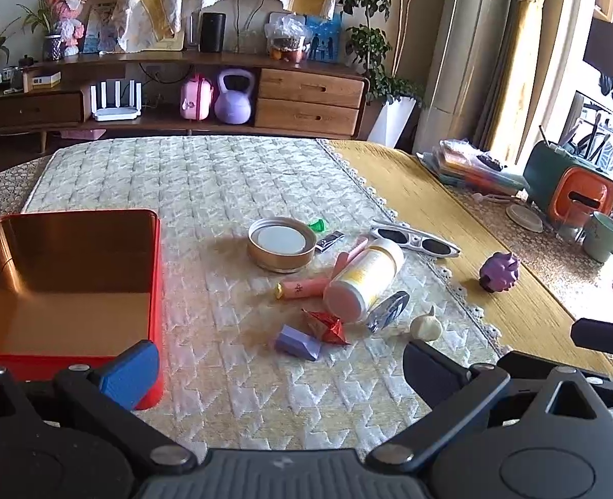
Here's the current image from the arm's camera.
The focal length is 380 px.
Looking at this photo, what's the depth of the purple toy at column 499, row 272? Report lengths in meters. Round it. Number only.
0.42
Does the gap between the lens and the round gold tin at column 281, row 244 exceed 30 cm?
yes
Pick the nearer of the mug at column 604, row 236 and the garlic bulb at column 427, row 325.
garlic bulb
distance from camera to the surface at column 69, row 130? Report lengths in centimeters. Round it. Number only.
153
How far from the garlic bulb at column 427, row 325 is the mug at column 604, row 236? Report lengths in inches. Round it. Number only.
21
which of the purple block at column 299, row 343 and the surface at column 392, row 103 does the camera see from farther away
surface at column 392, row 103
